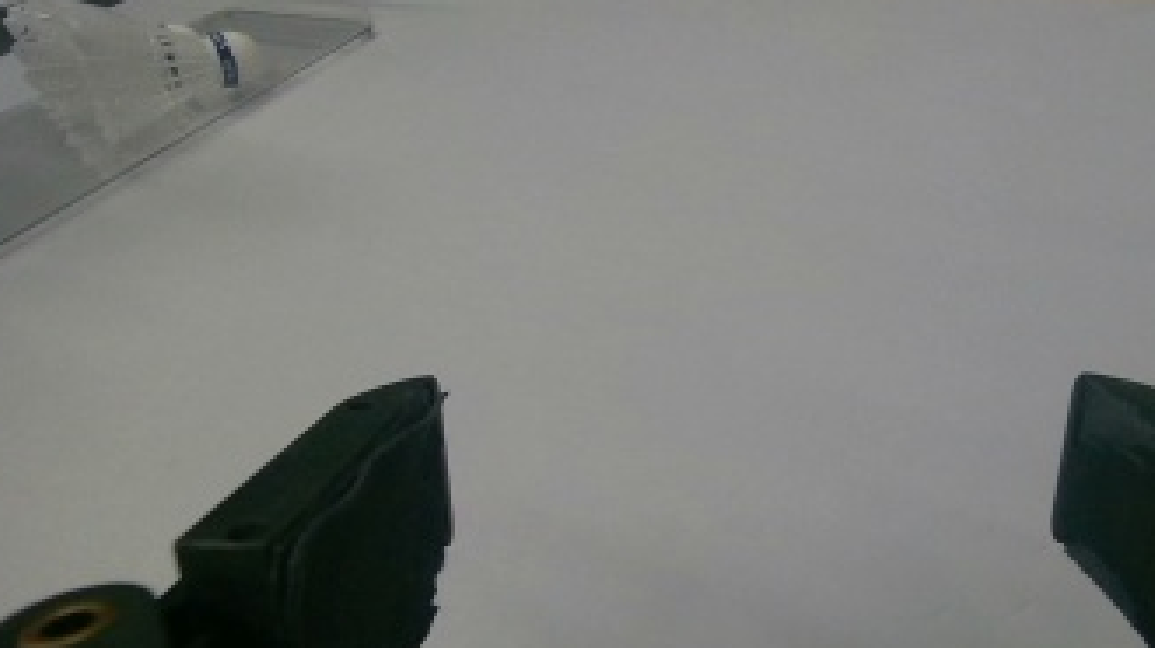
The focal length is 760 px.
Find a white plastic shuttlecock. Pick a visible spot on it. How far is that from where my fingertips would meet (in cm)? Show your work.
Where the fingertips would meet: pixel (748, 408), depth ≈ 11.2 cm
White plastic shuttlecock: pixel (131, 75), depth ≈ 35.5 cm
Ahead = object depth − fingertip depth = 35.5 − 11.2 = 24.3 cm
Right of the fingertips ≈ -27.1 cm
Down from the fingertips ≈ -14.2 cm
Total distance = √(ahead² + right² + down²) = √(24.3² + (-27.1)² + (-14.2)²) = 39.1 cm
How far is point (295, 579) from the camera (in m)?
0.062
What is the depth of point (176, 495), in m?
0.204
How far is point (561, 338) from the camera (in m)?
0.229
